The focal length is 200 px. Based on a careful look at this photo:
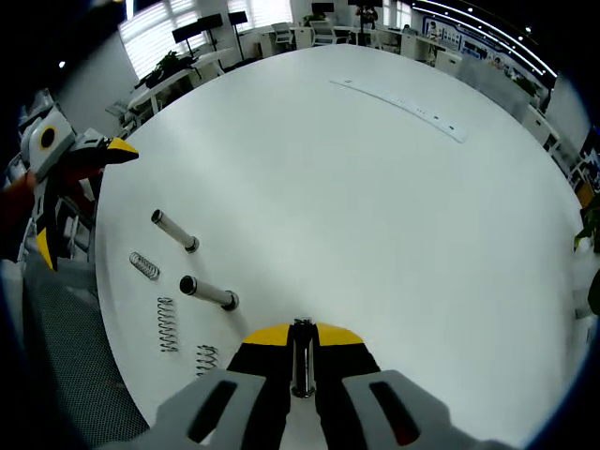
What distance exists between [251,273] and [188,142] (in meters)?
0.280

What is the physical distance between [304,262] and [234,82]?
554 millimetres

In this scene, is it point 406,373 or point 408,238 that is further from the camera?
point 408,238

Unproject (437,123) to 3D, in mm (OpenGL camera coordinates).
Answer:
(230, 187, -243)

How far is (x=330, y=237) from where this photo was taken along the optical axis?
0.169 meters

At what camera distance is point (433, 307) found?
129 millimetres

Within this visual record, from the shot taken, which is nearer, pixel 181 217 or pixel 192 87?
pixel 181 217

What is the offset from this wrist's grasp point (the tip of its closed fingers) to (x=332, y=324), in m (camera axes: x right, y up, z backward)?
(0.017, -0.007, -0.010)

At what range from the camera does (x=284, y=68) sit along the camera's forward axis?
16.95 inches

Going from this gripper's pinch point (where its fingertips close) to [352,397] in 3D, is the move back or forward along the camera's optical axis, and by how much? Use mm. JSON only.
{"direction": "back", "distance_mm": 81}

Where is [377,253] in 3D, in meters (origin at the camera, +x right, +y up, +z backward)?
(0.062, -0.018, -0.157)

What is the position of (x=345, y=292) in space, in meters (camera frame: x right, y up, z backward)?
(0.032, -0.047, -0.146)

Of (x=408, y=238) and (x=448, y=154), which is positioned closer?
(x=408, y=238)

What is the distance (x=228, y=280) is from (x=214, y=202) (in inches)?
3.65

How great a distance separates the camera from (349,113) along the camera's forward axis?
0.261m

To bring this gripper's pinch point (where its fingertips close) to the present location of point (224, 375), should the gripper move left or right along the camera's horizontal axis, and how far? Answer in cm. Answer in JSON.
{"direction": "left", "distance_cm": 3.2}

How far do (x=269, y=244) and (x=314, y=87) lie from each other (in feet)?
1.137

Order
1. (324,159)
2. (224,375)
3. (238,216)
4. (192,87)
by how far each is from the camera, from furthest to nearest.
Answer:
(192,87) → (324,159) → (238,216) → (224,375)

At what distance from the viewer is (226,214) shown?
0.193m

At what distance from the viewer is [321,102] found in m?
0.286

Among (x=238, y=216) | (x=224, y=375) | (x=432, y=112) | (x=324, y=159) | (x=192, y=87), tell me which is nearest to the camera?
(x=224, y=375)

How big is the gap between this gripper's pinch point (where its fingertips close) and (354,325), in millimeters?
36

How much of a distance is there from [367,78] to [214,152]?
0.390 metres

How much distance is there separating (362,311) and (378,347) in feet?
0.104

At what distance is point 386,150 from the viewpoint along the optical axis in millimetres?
214

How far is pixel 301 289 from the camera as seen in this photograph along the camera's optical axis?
0.151m

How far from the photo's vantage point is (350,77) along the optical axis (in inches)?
13.81
